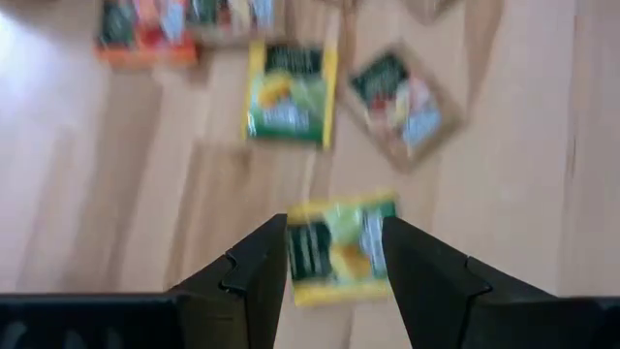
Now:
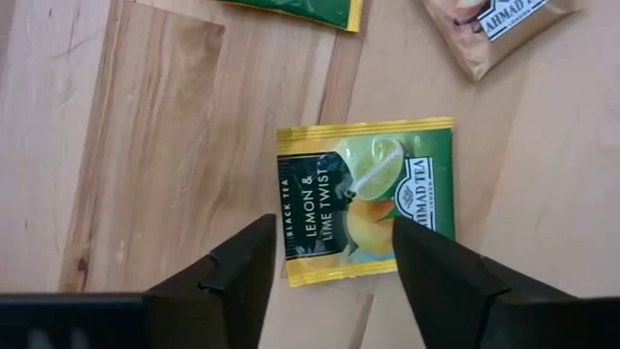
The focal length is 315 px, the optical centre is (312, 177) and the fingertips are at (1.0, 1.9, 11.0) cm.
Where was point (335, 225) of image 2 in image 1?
[323, 261]
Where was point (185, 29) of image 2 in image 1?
[232, 155]
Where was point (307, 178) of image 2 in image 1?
[304, 234]
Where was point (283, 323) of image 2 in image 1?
[292, 333]
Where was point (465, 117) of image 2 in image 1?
[402, 191]
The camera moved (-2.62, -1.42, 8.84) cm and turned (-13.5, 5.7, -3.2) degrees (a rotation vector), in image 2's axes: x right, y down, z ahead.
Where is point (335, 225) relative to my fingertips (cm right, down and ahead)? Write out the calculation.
In image 1: (323, 261)
Lens distortion: small
With the camera's turn undone = (323, 261) rotated by (13.5, -5.7, 3.2) degrees = (289, 185)
Parallax in x = 289 − 335 = -46 px
Pixels from centre = 289 − 312 = -23 px
Depth = (focal length × move right − pixels from centre × move ahead) / parallax = (315 × (-2.62) − (-23) × 8.84) / (-46) = (-825.3 − (-203.32)) / (-46) = -621.98 / (-46) = 13.5 cm
Right of the camera = (x − centre x) × depth / focal length = (335 − 312) × 13.5 / 315 = 1.0 cm
Down from the camera = (y − centre y) × depth / focal length = (225 − 177) × 13.5 / 315 = 2.1 cm
From the fingertips = (right, down, depth) − fingertips = (1.0, 2.1, 13.5) − (1.0, 1.9, 11.0) = (0.0, 0.2, 2.5) cm
Would closing now pinch that exact spot? no
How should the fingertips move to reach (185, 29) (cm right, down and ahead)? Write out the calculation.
In image 1: (232, 155)
Lens distortion: small
With the camera's turn undone = (232, 155) rotated by (13.5, -5.7, 3.2) degrees = (196, 70)
Parallax in y = 70 − 29 = 41 px
Pixels from centre = 70 − 177 = -107 px
Depth = (focal length × move down − pixels from centre × move ahead) / parallax = (315 × (-1.42) − (-107) × 8.84) / 41 = (-447.3 − (-945.88)) / 41 = 498.58 / 41 = 12.2 cm
Right of the camera = (x − centre x) × depth / focal length = (185 − 312) × 12.2 / 315 = -4.9 cm
Down from the camera = (y − centre y) × depth / focal length = (29 − 177) × 12.2 / 315 = -5.7 cm
From the fingertips = (right, down, depth) − fingertips = (-4.9, -5.7, 12.2) − (1.0, 1.9, 11.0) = (-5.9, -7.6, 1.2) cm
Would closing now pinch that exact spot? no
